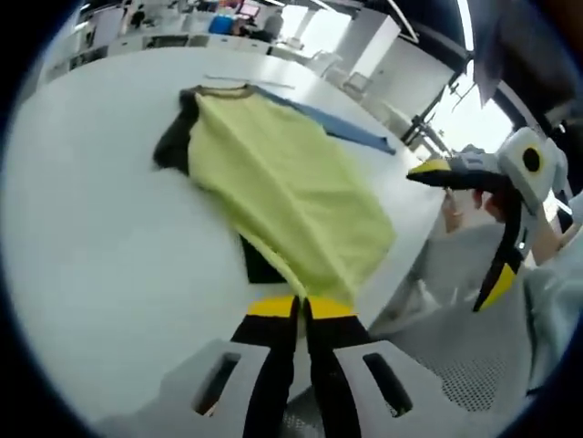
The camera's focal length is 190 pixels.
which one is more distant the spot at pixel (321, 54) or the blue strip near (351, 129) the spot at pixel (321, 54)
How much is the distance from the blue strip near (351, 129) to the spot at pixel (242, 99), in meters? about 0.295 meters
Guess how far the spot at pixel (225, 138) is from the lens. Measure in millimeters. about 201 millimeters
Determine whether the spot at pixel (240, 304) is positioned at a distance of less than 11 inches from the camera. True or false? true
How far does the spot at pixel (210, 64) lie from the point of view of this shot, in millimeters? about 437 millimeters
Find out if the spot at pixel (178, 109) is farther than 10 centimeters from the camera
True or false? true
